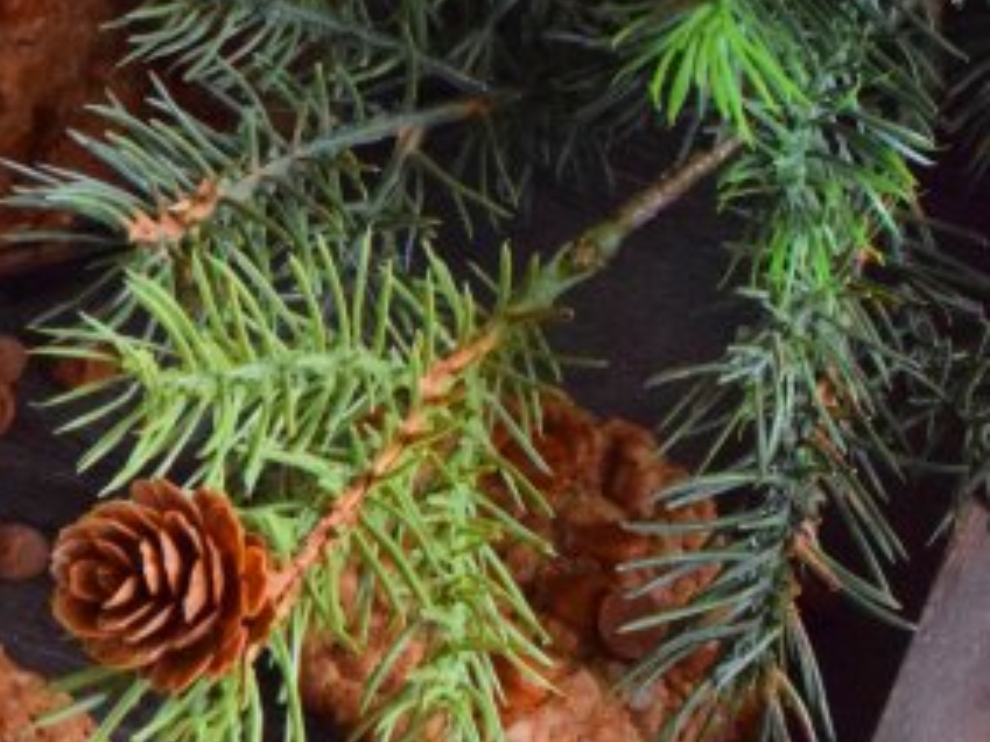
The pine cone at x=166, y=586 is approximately 2.6 cm in width.
